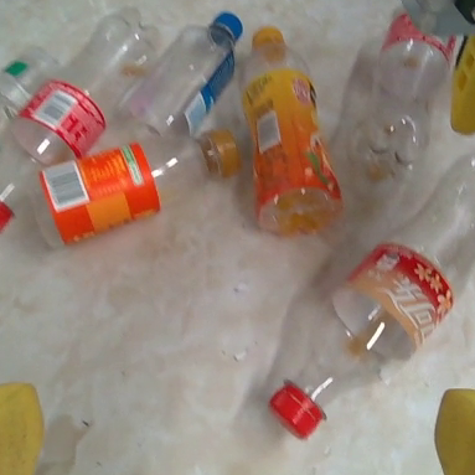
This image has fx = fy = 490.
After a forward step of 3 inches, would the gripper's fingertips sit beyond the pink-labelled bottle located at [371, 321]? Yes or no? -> no
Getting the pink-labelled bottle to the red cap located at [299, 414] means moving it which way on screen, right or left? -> left
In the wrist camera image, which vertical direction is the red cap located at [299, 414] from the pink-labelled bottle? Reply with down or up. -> down
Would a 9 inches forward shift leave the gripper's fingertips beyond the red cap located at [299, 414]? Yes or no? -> yes
